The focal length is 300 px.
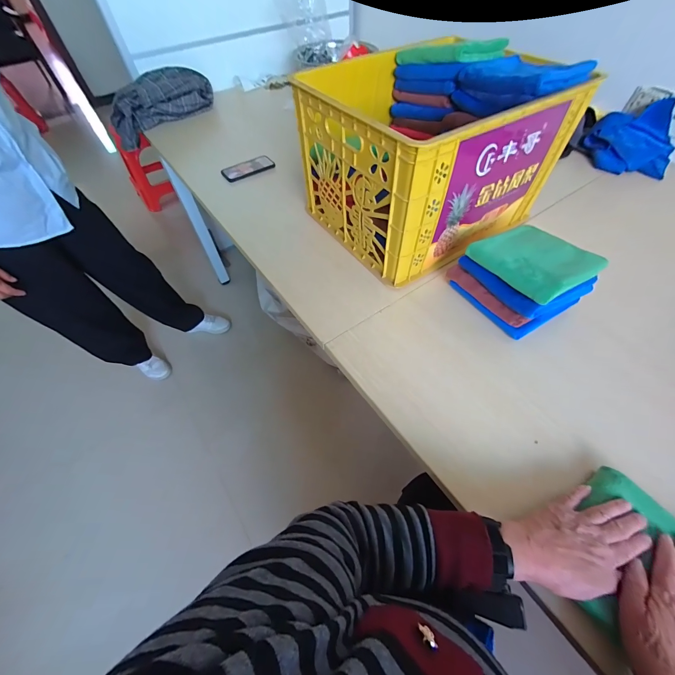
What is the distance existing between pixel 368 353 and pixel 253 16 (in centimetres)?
177.1

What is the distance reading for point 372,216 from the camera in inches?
23.20

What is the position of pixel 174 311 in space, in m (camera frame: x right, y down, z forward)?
(-0.757, -0.119, 1.411)

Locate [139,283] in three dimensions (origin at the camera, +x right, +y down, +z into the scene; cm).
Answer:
(-79.3, -21.8, 121.7)

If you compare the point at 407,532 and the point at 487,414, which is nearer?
the point at 407,532

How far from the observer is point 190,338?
1.566m

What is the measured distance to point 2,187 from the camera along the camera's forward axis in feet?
2.357

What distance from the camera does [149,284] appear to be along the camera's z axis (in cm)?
126.1

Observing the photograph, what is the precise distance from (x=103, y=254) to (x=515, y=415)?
1.278 m

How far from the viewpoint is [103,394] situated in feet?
5.288

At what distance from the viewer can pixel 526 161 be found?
59.9 cm

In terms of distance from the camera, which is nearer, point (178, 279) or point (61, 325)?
point (61, 325)

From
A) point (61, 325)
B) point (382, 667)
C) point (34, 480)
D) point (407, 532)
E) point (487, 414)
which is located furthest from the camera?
point (34, 480)

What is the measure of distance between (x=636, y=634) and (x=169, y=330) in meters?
1.687

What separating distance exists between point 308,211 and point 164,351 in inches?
45.42

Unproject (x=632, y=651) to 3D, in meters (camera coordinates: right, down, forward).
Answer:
(0.292, 0.310, 0.301)

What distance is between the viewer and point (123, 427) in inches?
64.06

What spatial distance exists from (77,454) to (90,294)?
996 millimetres

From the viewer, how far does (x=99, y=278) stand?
3.464 ft

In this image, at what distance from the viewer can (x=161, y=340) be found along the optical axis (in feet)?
4.998

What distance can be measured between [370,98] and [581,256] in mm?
618

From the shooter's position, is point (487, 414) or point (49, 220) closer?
point (487, 414)

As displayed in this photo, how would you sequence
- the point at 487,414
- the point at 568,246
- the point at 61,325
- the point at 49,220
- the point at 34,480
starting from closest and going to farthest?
the point at 487,414 → the point at 568,246 → the point at 49,220 → the point at 61,325 → the point at 34,480
